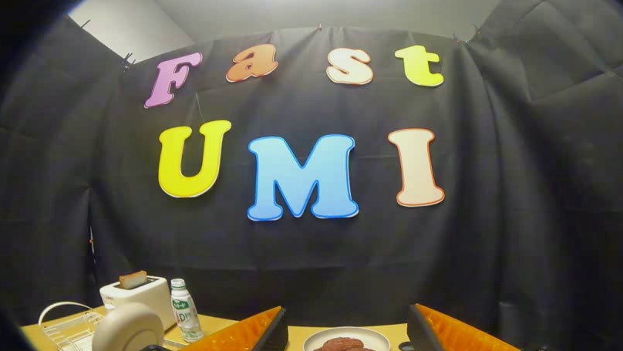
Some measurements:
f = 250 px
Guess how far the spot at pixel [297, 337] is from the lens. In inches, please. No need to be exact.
The z-distance from the camera to the spot at pixel [297, 337] is 21 inches.

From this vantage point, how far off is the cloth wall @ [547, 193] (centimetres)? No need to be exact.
The cloth wall @ [547, 193] has a depth from the camera of 51 centimetres.

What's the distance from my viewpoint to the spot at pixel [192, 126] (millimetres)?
The spot at pixel [192, 126] has a depth from the camera of 884 millimetres.

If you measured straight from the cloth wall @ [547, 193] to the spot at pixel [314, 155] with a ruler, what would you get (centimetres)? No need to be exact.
As the crow flies, the cloth wall @ [547, 193] to the spot at pixel [314, 155] is 76 centimetres.

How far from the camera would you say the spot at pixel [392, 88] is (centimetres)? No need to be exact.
Along the camera's viewing axis, the spot at pixel [392, 88] is 88 centimetres out.

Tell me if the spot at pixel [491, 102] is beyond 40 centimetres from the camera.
yes

